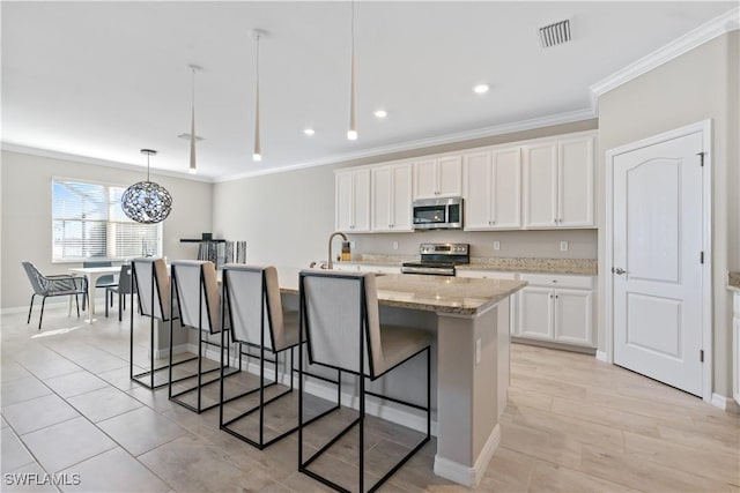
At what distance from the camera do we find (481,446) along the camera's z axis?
181 centimetres

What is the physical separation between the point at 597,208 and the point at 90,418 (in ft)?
15.0

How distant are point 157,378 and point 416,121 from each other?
3.78 m

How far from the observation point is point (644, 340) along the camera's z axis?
3.06m

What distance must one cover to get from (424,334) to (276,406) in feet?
4.07

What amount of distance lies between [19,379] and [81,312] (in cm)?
308

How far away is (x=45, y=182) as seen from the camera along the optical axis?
5.79 metres

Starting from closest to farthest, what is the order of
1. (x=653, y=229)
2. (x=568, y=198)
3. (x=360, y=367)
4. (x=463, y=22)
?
(x=360, y=367) < (x=463, y=22) < (x=653, y=229) < (x=568, y=198)

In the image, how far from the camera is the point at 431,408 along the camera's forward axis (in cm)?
212

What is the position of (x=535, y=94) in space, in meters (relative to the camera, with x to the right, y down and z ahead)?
(1.64, -1.51, 3.55)

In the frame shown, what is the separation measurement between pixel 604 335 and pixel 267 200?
5956 millimetres

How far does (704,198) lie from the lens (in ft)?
8.54

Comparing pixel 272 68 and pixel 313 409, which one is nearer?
pixel 313 409

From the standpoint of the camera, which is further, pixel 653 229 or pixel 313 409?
pixel 653 229

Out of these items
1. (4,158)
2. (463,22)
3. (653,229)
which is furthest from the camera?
(4,158)

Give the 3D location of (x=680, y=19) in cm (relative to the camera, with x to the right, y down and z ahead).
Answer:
(208, -153, 241)

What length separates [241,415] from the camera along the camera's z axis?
2.37 m

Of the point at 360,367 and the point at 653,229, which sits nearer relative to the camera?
the point at 360,367

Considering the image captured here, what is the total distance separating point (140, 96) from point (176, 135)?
1.35 meters

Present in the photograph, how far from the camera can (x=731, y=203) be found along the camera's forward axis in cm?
246

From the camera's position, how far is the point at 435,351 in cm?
208

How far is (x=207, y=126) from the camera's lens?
4.55m

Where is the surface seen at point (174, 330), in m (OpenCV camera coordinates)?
(-1.94, 0.84, 3.56)
